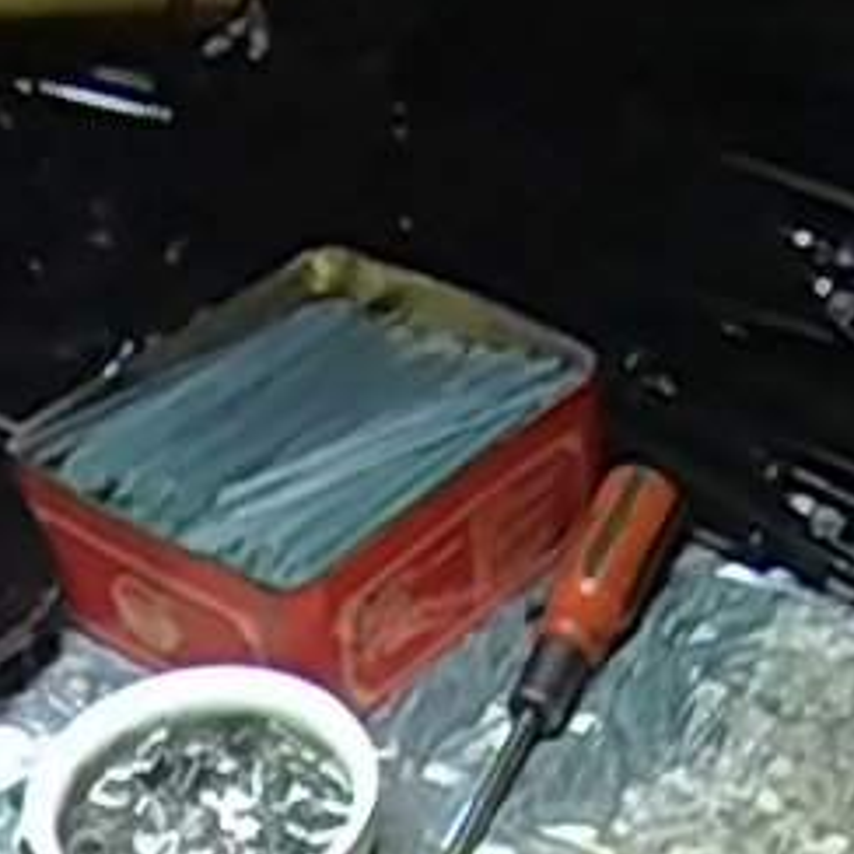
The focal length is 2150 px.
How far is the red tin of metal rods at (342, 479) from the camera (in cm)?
53.5
